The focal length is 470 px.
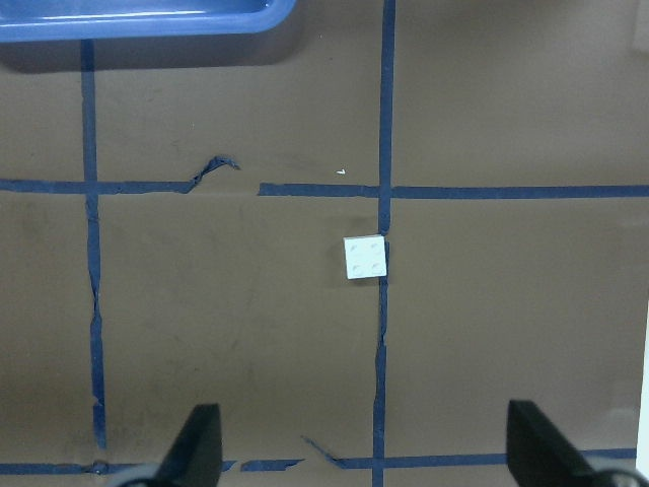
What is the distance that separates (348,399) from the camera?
1.323 feet

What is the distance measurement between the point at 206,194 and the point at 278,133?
76 mm

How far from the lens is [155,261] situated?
385mm

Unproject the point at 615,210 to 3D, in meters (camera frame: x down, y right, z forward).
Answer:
(-0.028, 0.246, 0.401)

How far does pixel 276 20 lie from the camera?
341mm

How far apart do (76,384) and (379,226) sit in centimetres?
28.4

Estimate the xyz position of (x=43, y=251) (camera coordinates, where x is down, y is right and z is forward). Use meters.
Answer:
(0.006, -0.229, 0.380)

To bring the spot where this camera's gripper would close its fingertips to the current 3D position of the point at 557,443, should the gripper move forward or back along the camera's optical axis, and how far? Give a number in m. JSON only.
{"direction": "back", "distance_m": 0.042}

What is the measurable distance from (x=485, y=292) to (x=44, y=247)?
36.6 centimetres

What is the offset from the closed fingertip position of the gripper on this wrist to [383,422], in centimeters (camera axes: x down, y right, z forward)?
(9.7, 3.8, 24.7)

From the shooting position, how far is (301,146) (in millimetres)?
383

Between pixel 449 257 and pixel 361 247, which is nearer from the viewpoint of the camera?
pixel 361 247

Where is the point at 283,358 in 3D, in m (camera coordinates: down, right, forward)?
(0.097, -0.036, 0.397)

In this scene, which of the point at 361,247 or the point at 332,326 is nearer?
the point at 361,247

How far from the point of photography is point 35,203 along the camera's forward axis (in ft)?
1.235

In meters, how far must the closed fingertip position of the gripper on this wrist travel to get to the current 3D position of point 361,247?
0.218

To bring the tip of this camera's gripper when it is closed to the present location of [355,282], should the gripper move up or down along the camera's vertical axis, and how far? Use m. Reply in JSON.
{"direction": "up", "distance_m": 0.025}

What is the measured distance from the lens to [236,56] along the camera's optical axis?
374mm

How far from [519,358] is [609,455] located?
0.413 ft

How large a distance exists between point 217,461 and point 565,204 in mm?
361

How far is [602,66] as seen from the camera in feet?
1.277

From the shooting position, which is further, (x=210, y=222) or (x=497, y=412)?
(x=497, y=412)

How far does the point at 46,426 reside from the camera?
1.289ft

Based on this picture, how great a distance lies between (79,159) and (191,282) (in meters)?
0.131

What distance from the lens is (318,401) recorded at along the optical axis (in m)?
0.402
